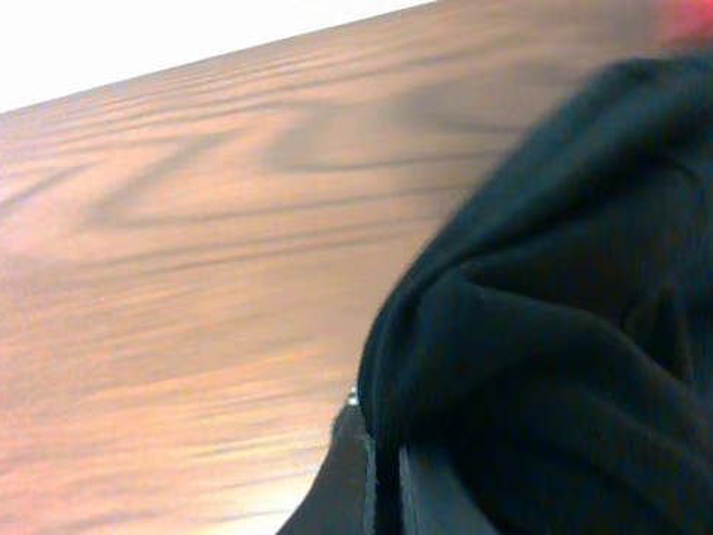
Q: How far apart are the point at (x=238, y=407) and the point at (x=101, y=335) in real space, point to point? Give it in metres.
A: 0.108 m
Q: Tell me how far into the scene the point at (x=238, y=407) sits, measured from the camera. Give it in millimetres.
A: 287 mm
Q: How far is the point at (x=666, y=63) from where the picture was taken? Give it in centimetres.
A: 26.4 cm
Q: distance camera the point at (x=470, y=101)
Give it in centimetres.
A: 29.2 cm
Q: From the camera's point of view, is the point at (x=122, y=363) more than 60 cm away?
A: No
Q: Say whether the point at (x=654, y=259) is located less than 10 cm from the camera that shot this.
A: No
